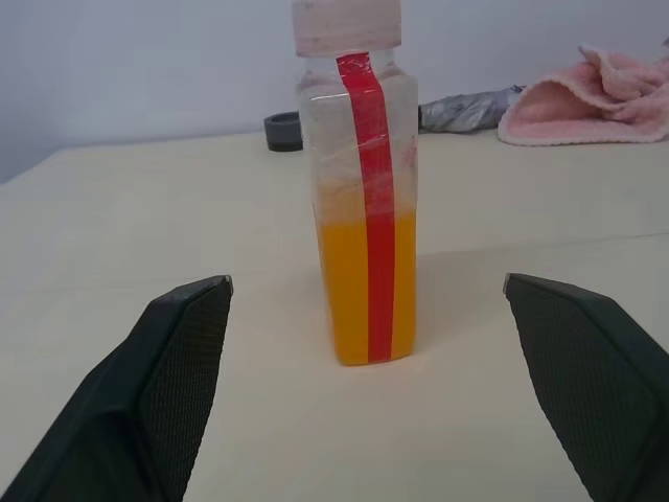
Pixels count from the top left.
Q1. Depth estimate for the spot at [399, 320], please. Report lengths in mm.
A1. 196

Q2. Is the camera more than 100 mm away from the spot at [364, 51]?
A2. yep

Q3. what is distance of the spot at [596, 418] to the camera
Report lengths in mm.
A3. 70

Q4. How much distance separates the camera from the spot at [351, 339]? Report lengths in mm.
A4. 198

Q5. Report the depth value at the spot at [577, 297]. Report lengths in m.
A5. 0.077

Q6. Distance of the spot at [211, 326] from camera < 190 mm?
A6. yep

